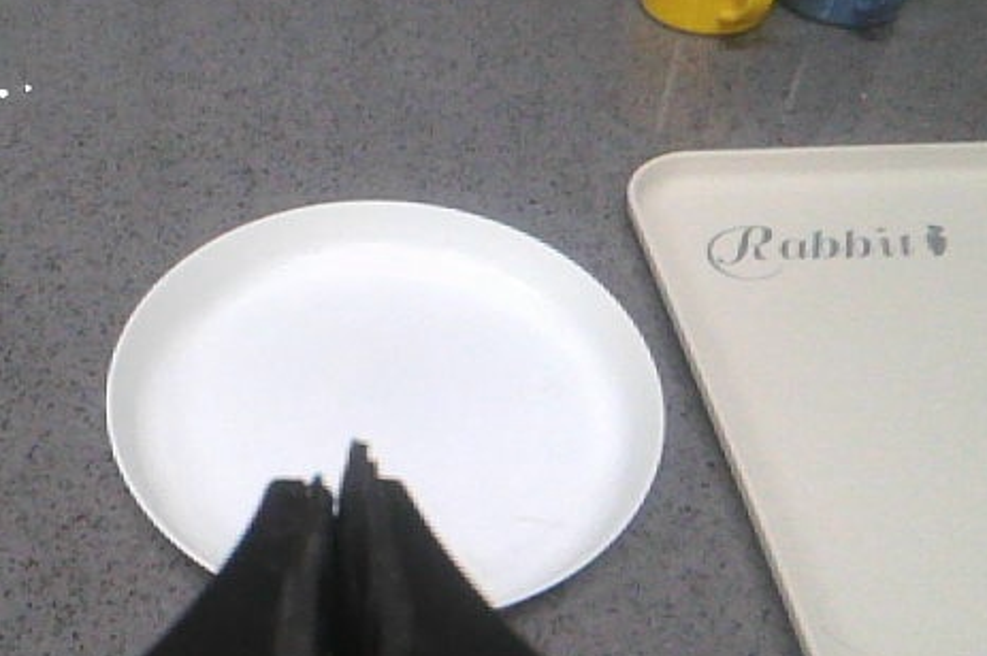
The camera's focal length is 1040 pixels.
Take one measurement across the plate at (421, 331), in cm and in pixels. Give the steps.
Real size ≈ 18.5 cm
Edge pixels: (112, 361), (662, 430)
Size in pixels = √((662 - 112)² + (430 - 361)²) = 554 px
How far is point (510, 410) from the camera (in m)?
0.369
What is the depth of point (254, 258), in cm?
40.8
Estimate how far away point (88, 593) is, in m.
0.316
